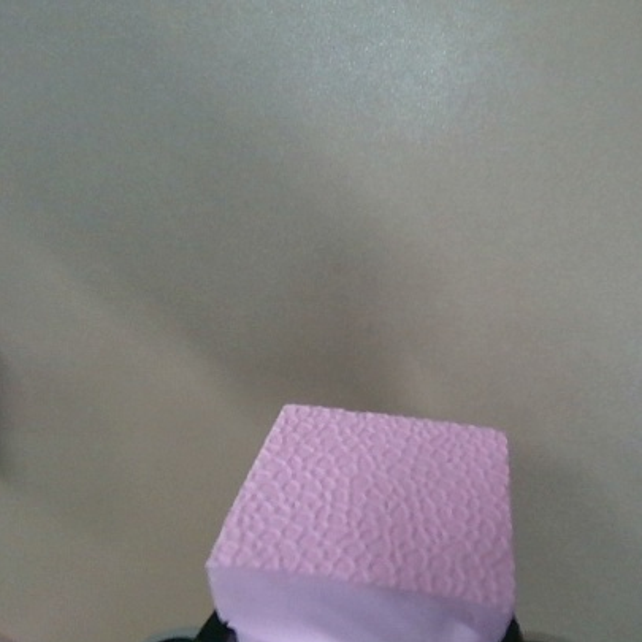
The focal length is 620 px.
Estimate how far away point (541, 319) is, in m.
0.245
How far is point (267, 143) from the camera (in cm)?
24.5
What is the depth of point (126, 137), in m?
0.254
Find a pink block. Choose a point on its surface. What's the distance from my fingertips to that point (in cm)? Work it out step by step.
Where the fingertips would meet: pixel (370, 619), depth ≈ 16.4 cm
Pink block: pixel (360, 566), depth ≈ 11.8 cm
Forward = object depth − fingertip depth = 11.8 − 16.4 = -4.6 cm
Right of the fingertips ≈ 0.1 cm
Down from the fingertips ≈ -2.8 cm
Straight-line distance = √(forward² + right² + down²) = √((-4.6)² + 0.1² + (-2.8)²) = 5.4 cm
